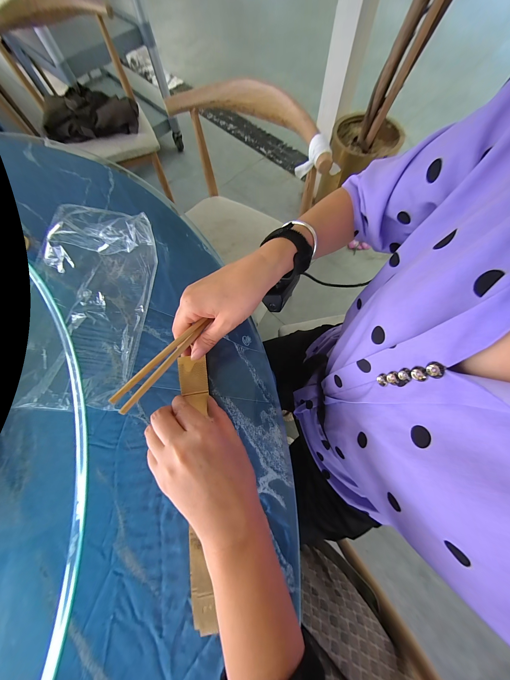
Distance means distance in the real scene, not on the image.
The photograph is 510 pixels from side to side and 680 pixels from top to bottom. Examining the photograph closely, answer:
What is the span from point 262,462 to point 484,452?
0.194m

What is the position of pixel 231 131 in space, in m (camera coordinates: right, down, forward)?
(-0.170, -1.488, 1.606)

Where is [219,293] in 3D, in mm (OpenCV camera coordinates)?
(-35, -46, 221)

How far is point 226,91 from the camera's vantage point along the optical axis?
570 mm

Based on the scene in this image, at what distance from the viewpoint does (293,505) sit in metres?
0.249

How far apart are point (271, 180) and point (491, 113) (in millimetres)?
1507

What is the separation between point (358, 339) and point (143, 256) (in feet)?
1.057

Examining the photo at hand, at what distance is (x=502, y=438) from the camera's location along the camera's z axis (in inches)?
5.36

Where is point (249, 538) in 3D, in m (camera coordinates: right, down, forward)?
(-0.004, 0.153, 0.174)

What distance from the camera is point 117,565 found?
23.6 cm

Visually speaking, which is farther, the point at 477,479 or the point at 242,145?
the point at 242,145

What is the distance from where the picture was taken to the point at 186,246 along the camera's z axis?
36.5cm

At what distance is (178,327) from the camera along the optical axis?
243 mm

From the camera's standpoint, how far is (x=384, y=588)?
76.4cm

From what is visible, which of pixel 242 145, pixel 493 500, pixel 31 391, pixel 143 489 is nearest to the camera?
pixel 493 500

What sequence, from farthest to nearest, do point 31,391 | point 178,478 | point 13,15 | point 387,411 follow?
point 13,15, point 31,391, point 387,411, point 178,478

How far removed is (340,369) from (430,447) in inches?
4.62

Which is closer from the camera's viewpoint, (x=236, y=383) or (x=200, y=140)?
(x=236, y=383)

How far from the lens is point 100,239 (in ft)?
1.067

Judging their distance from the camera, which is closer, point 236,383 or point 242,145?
point 236,383

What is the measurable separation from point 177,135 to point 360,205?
1.723m

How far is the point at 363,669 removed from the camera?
0.351 meters

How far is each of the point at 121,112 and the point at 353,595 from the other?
1.667 m
